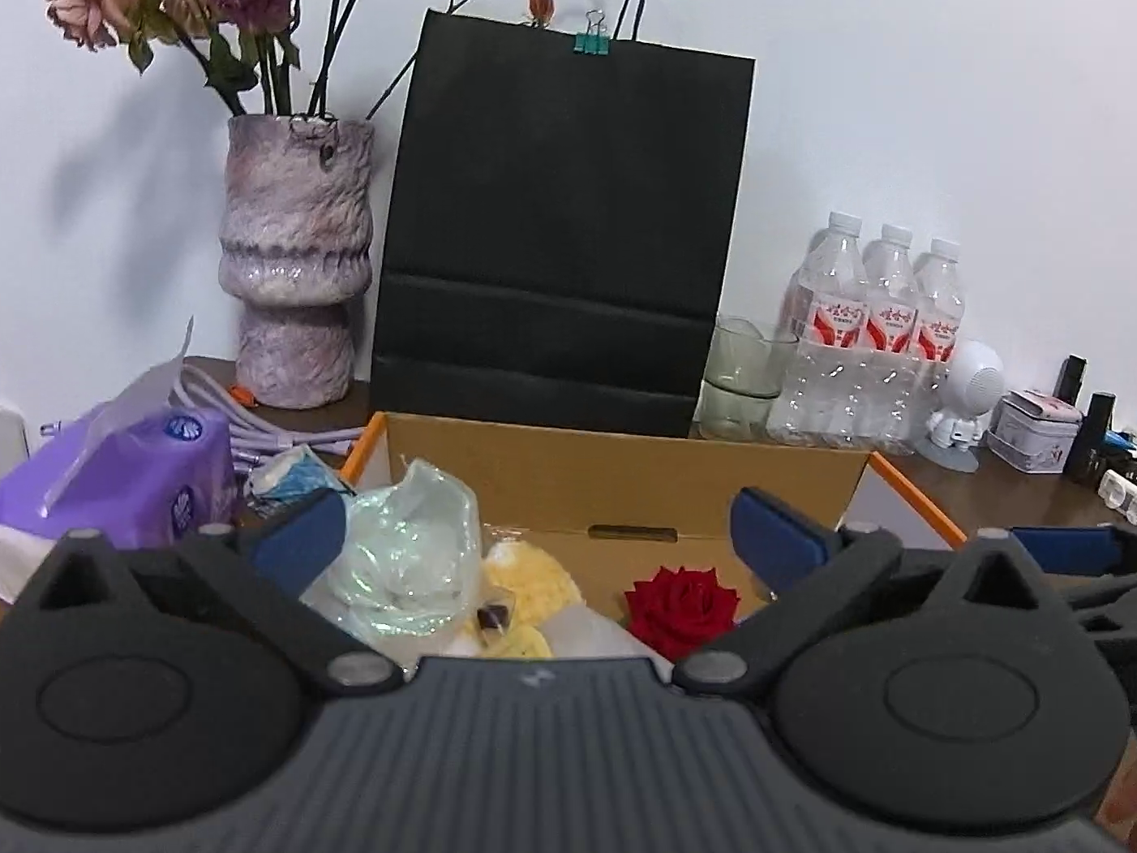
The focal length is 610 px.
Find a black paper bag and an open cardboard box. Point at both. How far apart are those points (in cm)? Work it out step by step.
Black paper bag: pixel (561, 238), depth ~ 43.9 cm
Open cardboard box: pixel (625, 457), depth ~ 36.1 cm
Gap across the image ~ 15.0 cm
Depth gap = 43.9 - 36.1 = 7.8 cm
Total distance = sqrt(gap across the image**2 + depth gap**2) = sqrt(15.0**2 + 7.8**2) = 16.9 cm
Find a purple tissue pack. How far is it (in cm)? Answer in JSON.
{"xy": [114, 481], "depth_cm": 22.2}
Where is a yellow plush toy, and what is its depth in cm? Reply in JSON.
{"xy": [529, 577], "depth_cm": 25.2}
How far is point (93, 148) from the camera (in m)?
0.522
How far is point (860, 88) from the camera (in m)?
0.500
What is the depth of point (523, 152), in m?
0.425
